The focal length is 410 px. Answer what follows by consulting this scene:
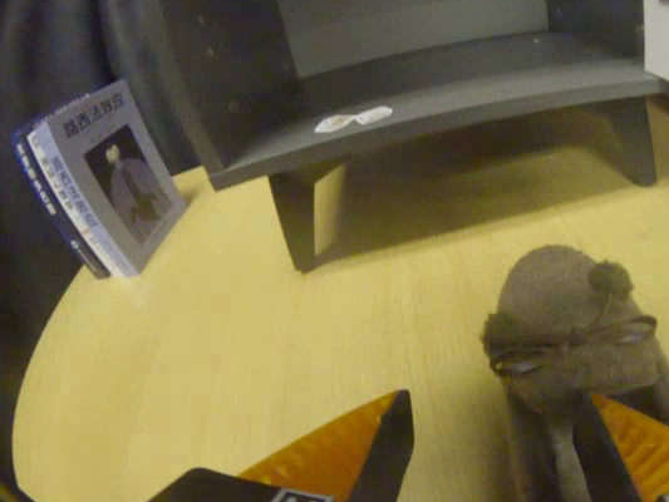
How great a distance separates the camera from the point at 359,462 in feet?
0.344

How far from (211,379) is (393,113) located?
0.266 m

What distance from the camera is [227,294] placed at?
385mm

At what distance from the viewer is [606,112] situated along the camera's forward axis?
27.8 cm

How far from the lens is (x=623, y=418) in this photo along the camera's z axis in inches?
3.86

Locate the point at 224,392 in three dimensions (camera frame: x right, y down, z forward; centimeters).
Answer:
(-9.4, 11.8, 29.3)

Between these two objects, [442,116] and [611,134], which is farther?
[611,134]

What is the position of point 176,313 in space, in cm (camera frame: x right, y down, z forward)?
(-16.6, 6.9, 39.3)

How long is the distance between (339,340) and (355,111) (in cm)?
19.4

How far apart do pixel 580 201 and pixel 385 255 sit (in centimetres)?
18.3

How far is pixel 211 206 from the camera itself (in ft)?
1.827

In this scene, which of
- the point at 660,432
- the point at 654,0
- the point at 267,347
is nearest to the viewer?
the point at 660,432

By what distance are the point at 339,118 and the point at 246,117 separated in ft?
0.278

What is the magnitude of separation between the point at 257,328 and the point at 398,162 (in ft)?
0.902

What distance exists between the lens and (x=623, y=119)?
0.269m

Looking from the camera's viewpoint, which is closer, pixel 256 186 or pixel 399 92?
pixel 399 92

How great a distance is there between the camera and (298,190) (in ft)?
1.108

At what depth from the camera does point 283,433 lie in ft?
0.812

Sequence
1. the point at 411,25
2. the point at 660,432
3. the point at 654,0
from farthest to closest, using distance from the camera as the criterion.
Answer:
1. the point at 411,25
2. the point at 654,0
3. the point at 660,432

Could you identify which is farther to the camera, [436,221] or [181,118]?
[436,221]

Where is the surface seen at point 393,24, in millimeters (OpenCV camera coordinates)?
(46, -323, 445)

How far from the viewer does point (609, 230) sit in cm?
27.4

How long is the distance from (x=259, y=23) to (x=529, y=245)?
0.373 meters
